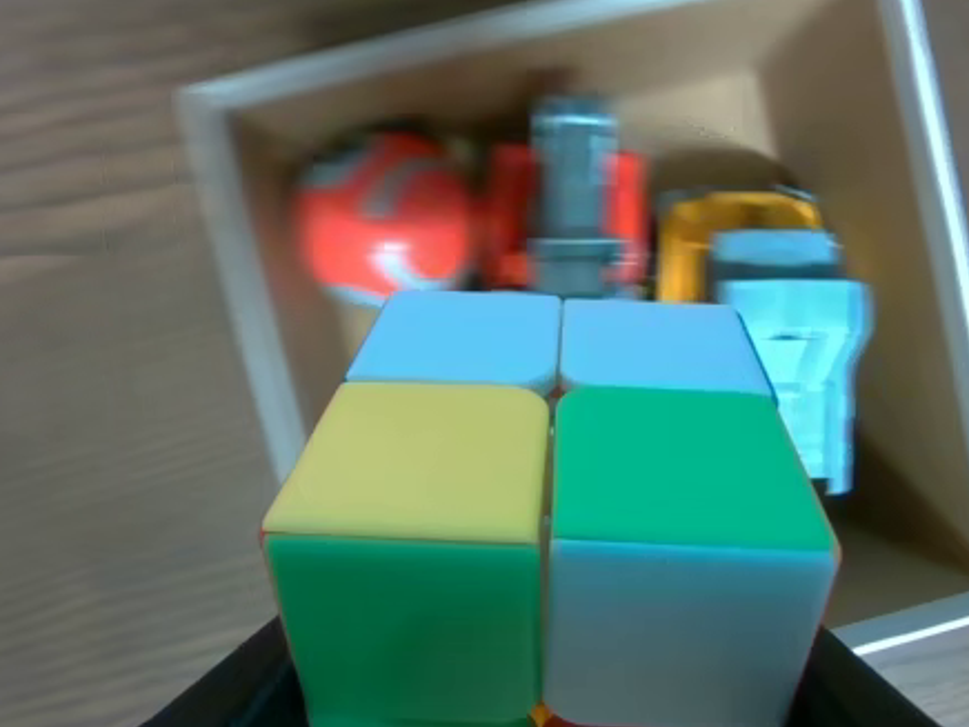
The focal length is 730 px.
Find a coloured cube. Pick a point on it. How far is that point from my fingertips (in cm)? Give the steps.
Where the fingertips would meet: at (524, 627), depth: about 9.5 cm
Coloured cube: at (450, 336), depth: about 8.9 cm
Forward = object depth - fingertip depth = 8.9 - 9.5 = -0.6 cm
Right of the fingertips: about -0.9 cm
Down from the fingertips: about -3.8 cm
Straight-line distance = sqrt(forward^2 + right^2 + down^2) = sqrt((-0.6)^2 + (-0.9)^2 + (-3.8)^2) = 4.0 cm
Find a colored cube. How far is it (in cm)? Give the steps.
Location: (692, 534)
Opposite edges: (549, 554), (833, 568)
Size in pixels = sqrt((833 - 549)^2 + (568 - 554)^2) = 284 px
Real size: about 2.4 cm
Distance = focal length * real size / size in pixels = 730 * 2.4 / 284 = 6.2 cm
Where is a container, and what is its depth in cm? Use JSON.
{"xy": [761, 63], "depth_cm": 27.5}
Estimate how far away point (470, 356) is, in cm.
8.5
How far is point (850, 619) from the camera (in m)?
0.216
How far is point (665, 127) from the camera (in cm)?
28.2
